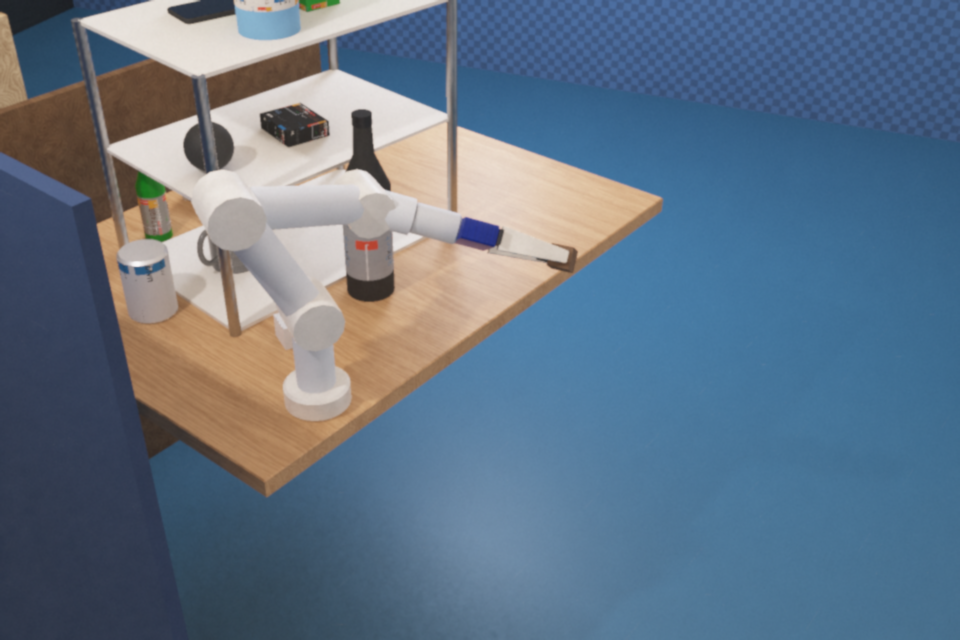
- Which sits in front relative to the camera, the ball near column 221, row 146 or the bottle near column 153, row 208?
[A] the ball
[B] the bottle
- A
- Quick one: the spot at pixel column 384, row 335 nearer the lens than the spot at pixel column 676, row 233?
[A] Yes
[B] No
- A
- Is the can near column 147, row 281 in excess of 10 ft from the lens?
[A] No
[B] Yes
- A
